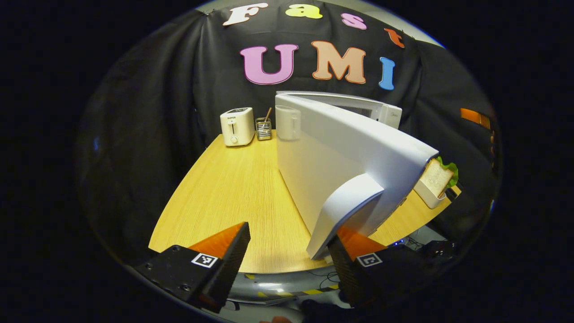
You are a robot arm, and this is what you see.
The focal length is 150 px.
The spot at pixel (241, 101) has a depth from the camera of 26.8 in.
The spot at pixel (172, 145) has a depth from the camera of 20.6 in.
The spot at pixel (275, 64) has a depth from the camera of 22.4 in.
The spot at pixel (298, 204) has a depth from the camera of 10.8 in.
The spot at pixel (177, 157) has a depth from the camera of 22.4 in.
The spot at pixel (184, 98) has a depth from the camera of 20.5 in.
